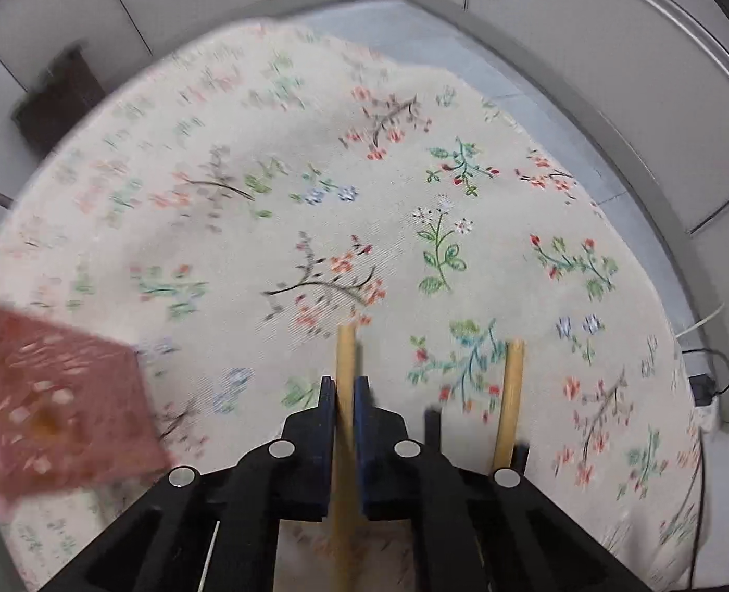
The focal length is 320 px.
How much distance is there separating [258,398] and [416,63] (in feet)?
2.52

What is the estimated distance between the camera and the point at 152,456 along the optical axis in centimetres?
11.2

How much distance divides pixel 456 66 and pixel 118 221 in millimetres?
756

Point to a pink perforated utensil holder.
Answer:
(54, 411)

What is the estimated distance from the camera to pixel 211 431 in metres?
0.13

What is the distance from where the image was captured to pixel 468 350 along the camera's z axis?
0.14 meters

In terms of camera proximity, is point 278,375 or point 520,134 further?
point 520,134

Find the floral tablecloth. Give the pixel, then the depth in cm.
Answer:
[295,203], 16.4 cm

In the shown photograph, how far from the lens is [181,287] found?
0.501ft

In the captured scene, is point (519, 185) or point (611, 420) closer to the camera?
point (611, 420)

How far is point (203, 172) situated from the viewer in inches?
6.58

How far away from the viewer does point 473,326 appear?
140 mm

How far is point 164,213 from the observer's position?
0.531 ft

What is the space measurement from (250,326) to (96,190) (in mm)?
186

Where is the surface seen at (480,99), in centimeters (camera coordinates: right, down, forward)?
(8.5, -14.1, 18.8)

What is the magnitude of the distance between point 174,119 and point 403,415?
0.26 meters

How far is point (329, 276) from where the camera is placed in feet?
0.49

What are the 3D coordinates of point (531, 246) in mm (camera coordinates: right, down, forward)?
(87, -26, 150)

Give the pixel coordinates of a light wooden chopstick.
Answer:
[346, 353]

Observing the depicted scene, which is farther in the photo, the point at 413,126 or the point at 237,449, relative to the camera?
the point at 413,126
